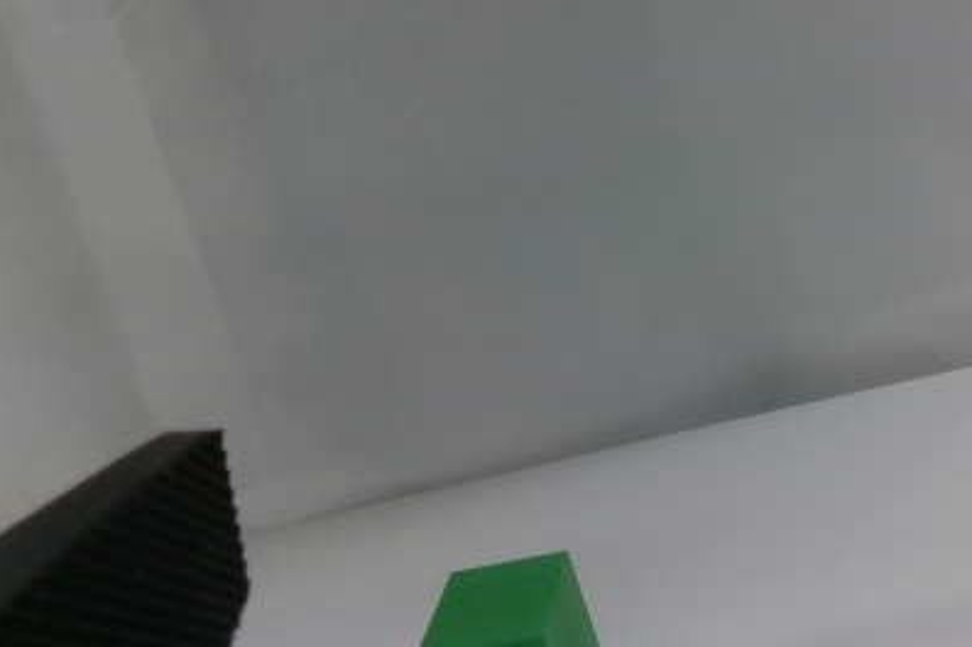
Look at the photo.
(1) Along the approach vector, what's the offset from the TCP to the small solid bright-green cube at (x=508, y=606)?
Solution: Roughly 23.6 cm ahead of the tips.
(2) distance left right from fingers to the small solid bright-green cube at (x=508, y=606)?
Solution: 6.1 cm left.
